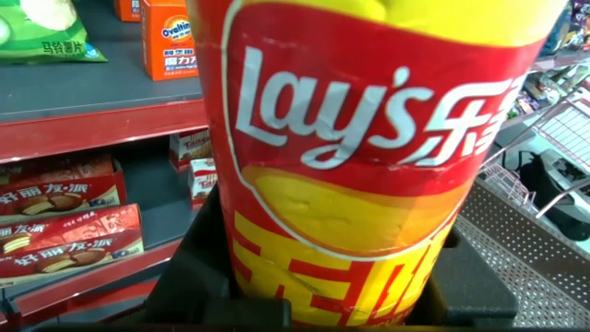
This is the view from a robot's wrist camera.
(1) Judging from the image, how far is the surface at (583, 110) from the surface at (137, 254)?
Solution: approximately 1.814 meters
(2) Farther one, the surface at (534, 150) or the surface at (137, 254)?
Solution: the surface at (534, 150)
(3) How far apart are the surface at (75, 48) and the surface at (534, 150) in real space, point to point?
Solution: approximately 2.534 meters
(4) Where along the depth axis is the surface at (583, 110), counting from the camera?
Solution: approximately 1.339 meters
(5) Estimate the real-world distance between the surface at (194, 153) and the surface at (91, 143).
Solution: approximately 0.416 meters
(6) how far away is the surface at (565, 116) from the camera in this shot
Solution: approximately 1.377 meters
